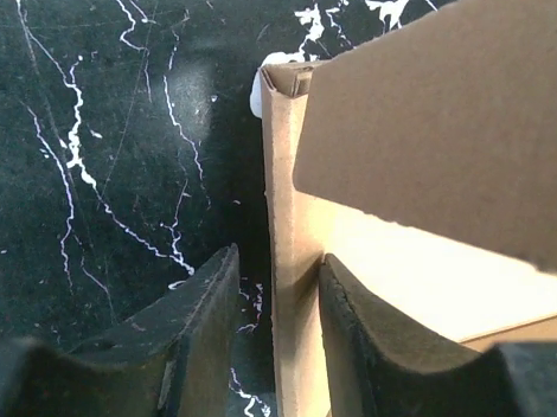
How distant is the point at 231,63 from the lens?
0.424ft

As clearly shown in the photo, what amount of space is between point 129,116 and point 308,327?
83mm

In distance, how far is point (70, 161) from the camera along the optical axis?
12.2 cm

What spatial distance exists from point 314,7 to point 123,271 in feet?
0.316

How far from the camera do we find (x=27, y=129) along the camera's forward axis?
0.115 metres

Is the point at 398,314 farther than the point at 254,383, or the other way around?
the point at 254,383

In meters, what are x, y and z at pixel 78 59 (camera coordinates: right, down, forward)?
(-0.049, -0.037, 0.114)

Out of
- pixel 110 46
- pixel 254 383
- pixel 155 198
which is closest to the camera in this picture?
pixel 110 46

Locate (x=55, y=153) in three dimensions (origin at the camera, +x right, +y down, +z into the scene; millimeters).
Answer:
(-58, -14, 120)

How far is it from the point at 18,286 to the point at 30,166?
1.40 inches

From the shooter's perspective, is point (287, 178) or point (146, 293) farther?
point (146, 293)

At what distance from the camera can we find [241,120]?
0.450 feet

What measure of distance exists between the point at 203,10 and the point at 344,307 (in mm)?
83

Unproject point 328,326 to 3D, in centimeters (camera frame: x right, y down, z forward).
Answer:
(1.2, 2.8, 11.1)

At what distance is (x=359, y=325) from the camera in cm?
8.5

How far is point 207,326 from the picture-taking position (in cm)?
9.2

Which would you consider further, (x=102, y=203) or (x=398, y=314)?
(x=102, y=203)

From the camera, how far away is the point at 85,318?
14.2cm

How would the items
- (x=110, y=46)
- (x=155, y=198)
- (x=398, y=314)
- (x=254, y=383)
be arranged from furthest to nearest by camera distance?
(x=254, y=383) > (x=155, y=198) > (x=110, y=46) > (x=398, y=314)

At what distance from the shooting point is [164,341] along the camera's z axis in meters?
0.076

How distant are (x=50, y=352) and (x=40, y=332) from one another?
11.7 centimetres

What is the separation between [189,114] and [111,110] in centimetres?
2.0

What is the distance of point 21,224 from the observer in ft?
0.406
